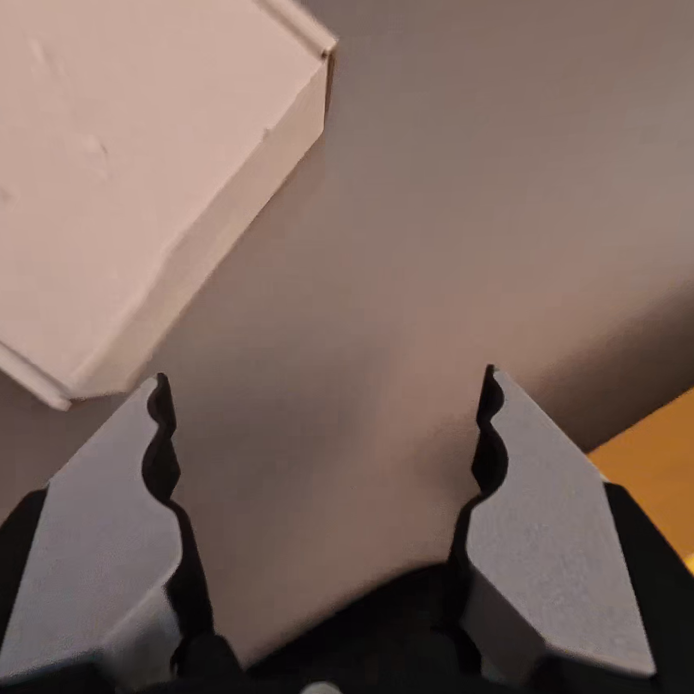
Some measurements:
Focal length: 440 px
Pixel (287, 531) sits 21.2 centimetres from the camera.
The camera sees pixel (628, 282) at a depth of 23.1 centimetres.
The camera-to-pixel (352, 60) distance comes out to 21.8 centimetres.
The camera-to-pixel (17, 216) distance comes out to 15.2 centimetres.
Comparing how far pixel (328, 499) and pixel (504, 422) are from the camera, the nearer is pixel (504, 422).
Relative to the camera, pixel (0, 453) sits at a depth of 19.8 centimetres.
